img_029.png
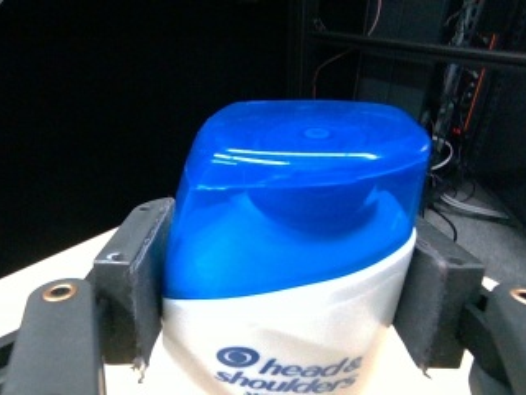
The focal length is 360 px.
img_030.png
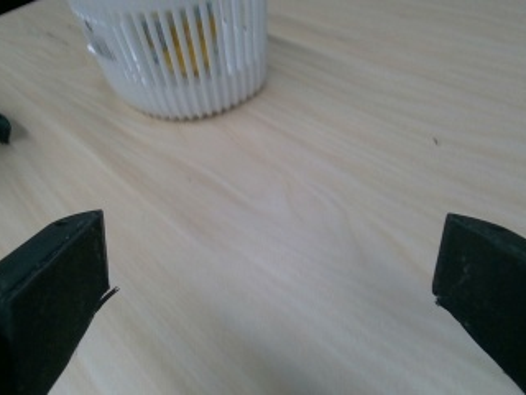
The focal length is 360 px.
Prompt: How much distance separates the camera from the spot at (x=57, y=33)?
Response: I'd say 39 cm.

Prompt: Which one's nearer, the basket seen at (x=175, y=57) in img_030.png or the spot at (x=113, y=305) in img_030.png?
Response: The nearer one is the spot at (x=113, y=305) in img_030.png.

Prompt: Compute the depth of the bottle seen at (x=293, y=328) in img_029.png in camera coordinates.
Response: The camera is 7 cm from the bottle seen at (x=293, y=328) in img_029.png.

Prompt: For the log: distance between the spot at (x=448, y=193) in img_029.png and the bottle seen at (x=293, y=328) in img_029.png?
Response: ~182 cm

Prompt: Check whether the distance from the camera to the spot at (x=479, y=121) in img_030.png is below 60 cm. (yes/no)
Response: yes

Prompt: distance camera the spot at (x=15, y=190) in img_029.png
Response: Estimated at 82 cm.

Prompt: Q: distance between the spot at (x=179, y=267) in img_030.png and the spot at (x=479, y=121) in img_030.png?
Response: Just about 22 cm.

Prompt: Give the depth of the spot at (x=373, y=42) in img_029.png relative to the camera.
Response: Roughly 108 cm from the viewpoint.

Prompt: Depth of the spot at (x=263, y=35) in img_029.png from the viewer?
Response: I'd say 111 cm.

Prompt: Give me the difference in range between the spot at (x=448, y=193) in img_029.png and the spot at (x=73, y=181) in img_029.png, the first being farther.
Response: Close to 79 cm.

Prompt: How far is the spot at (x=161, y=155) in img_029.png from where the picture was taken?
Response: Estimated at 104 cm.

